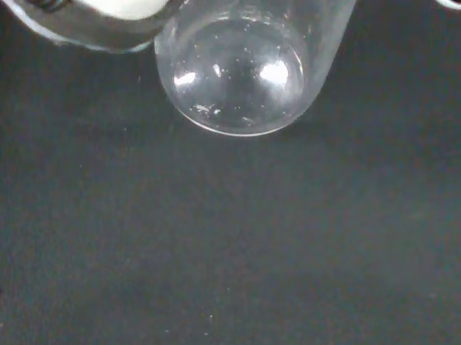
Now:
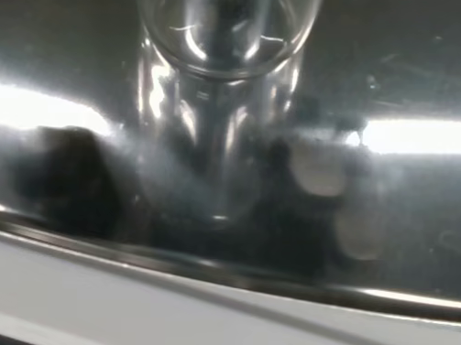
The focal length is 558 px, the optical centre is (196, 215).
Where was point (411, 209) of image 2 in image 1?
out of view
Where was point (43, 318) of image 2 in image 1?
out of view
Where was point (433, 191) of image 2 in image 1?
out of view
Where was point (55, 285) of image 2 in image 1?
out of view
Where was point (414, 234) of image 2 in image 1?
out of view
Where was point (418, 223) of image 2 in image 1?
out of view
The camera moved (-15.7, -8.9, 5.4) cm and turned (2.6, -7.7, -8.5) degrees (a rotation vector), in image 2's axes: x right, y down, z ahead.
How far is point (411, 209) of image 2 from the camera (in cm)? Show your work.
In image 1: out of view, so can't triangulate
Estimated depth ≈ 14.1 cm
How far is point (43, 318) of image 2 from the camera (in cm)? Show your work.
In image 1: out of view, so can't triangulate
Estimated depth ≈ 14.5 cm
